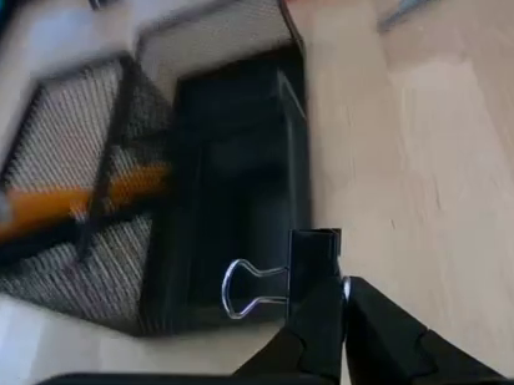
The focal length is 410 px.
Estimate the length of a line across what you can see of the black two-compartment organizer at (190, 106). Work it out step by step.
Real size ~ 14.0 cm
Edges: (31, 101), (310, 219)
Size in pixels = sqrt((310 - 31)**2 + (219 - 101)**2) = 303 px
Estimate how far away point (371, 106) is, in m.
0.245
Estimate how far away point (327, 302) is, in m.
0.087
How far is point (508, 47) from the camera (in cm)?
23.1
